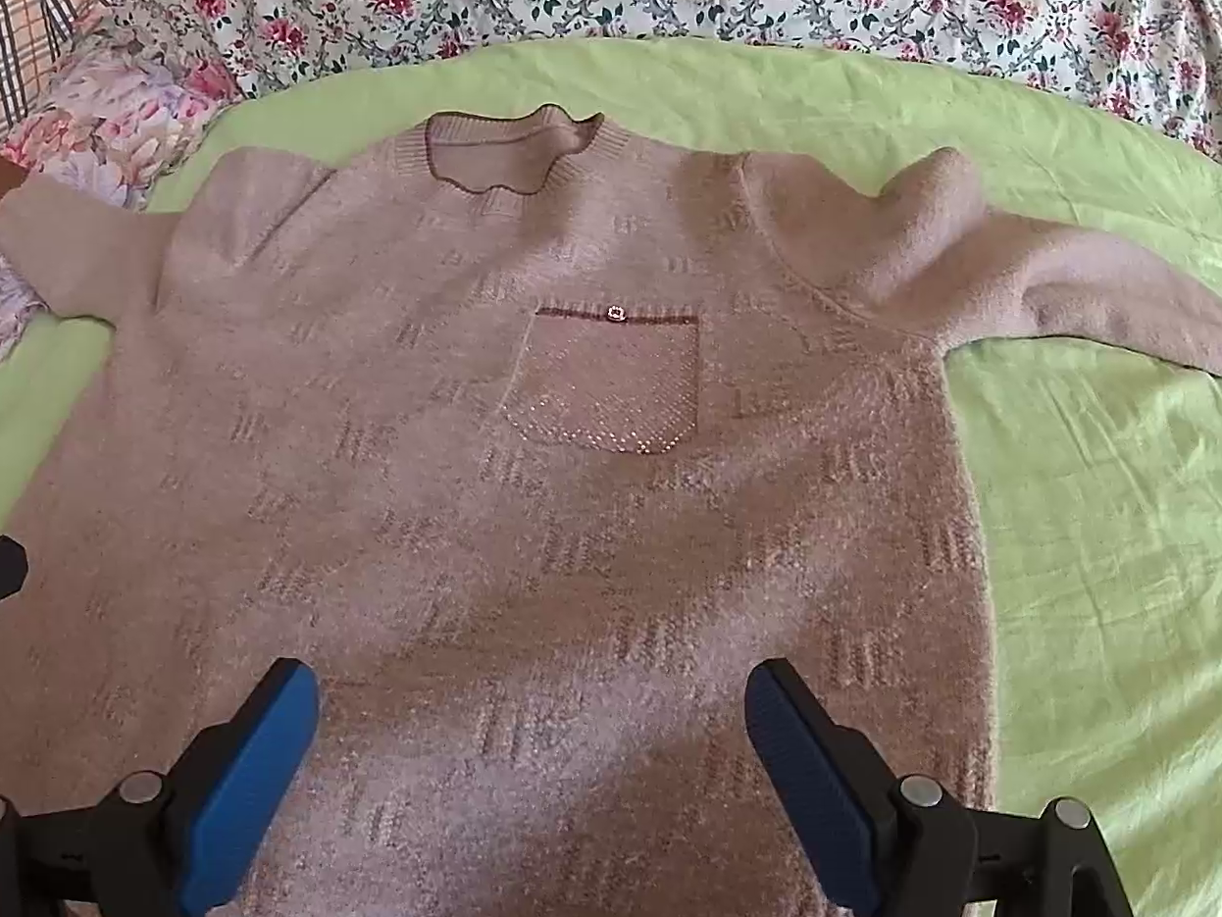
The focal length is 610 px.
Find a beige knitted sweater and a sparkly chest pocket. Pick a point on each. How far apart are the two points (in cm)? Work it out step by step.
Beige knitted sweater: pixel (533, 427), depth: about 23.2 cm
Sparkly chest pocket: pixel (609, 378), depth: about 24.2 cm
Offset in the image plane: about 3.8 cm
Depth offset = 24.2 - 23.2 = 1.0 cm
Total distance = sqrt(offset in the image plane^2 + depth offset^2) = sqrt(3.8^2 + 1.0^2) = 3.9 cm
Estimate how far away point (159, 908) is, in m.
0.047
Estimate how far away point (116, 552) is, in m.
0.224
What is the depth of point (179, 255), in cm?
33.4
